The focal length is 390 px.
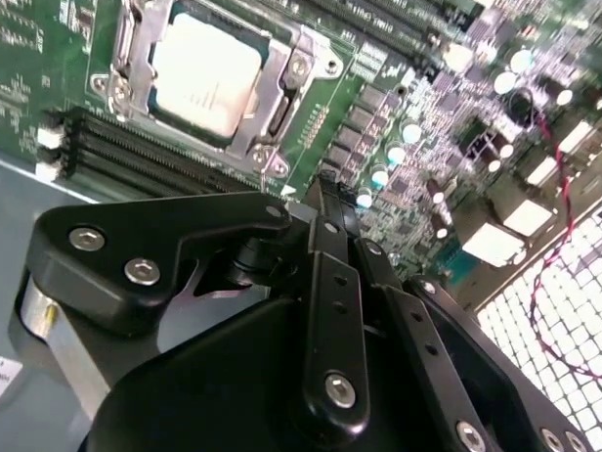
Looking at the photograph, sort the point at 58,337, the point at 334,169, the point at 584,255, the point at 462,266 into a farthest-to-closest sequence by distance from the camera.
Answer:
the point at 462,266
the point at 334,169
the point at 584,255
the point at 58,337

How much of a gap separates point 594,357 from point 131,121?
0.704 feet

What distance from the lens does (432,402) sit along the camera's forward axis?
6.8cm

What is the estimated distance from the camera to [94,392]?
0.209 ft

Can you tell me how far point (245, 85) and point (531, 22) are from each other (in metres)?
0.117

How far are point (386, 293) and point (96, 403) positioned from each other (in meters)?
0.067

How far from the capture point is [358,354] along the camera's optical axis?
0.071 metres

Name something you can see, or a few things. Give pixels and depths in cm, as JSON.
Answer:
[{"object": "cpu cover", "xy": [273, 80], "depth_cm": 16.7}]

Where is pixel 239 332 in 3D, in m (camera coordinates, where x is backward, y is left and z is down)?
(-0.074, 0.012, 0.020)

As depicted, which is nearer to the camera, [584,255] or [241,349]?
[241,349]

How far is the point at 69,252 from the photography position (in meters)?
0.067

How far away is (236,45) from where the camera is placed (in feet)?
0.520

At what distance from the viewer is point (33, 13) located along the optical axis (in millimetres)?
166

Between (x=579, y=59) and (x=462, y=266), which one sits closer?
(x=579, y=59)

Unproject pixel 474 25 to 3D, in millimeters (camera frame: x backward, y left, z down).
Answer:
(-137, -62, -71)

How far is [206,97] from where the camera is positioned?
0.172m

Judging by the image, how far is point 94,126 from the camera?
191 mm

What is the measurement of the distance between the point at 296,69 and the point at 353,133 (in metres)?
0.037
